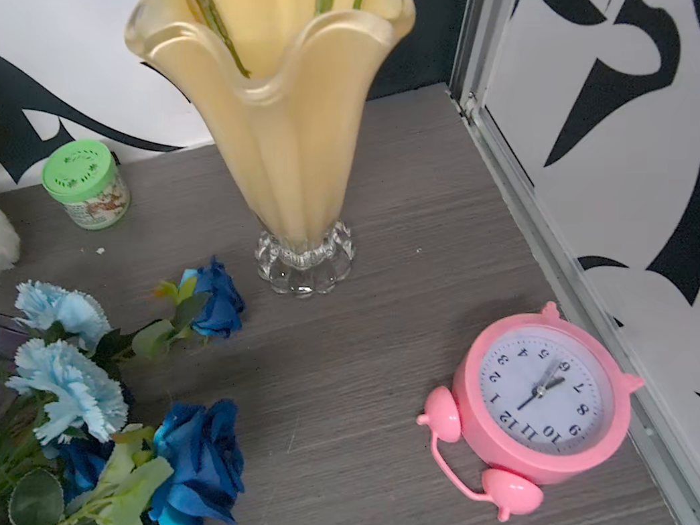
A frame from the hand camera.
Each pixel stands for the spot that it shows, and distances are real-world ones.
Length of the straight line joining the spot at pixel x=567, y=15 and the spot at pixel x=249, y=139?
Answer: 33.2 cm
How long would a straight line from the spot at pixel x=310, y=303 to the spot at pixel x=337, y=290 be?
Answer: 2.7 cm
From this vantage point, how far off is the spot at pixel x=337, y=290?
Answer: 40.0 cm
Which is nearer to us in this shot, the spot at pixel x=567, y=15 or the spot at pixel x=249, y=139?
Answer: the spot at pixel x=249, y=139
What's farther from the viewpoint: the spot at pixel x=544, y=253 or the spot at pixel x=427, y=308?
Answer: the spot at pixel x=544, y=253
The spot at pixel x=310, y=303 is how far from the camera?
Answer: 39.3 cm
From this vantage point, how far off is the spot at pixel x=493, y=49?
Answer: 53.0 cm
